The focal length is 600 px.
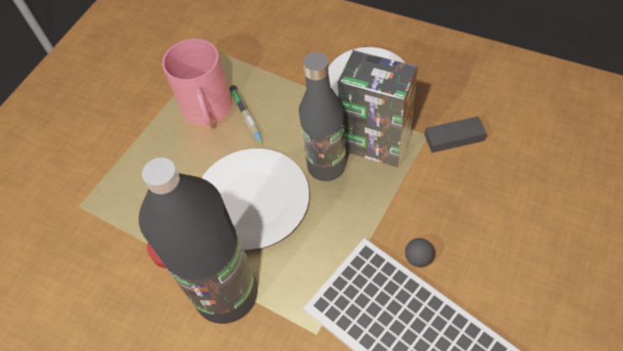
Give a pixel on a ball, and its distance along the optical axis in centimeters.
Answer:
(419, 252), 78.7 centimeters

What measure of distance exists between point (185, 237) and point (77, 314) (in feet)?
1.069

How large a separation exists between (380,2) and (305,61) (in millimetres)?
1652

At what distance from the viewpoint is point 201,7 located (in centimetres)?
112.0

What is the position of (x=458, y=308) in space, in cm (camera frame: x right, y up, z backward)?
(19.1, -17.2, -76.5)

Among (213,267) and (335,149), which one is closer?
(213,267)

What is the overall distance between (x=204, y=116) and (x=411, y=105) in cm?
30.7

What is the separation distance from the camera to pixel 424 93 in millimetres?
974

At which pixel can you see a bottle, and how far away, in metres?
(322, 121), 0.775 metres

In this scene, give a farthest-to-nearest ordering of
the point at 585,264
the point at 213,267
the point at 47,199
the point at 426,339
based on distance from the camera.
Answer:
the point at 47,199 → the point at 585,264 → the point at 426,339 → the point at 213,267

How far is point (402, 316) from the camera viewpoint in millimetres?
763

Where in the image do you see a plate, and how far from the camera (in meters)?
[261, 194], 0.890 meters

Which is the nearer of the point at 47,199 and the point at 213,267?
the point at 213,267

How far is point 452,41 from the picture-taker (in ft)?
3.379

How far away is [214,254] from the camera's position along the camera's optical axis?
2.080 feet

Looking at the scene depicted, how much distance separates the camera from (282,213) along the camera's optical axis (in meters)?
0.867

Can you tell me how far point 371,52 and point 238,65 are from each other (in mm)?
230

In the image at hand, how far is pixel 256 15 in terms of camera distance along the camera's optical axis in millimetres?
1099

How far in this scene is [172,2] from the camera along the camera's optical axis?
113.4 centimetres

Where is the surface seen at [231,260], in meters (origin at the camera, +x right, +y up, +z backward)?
(-0.090, -0.096, -0.675)

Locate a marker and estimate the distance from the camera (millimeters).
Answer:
(245,112), 962 millimeters
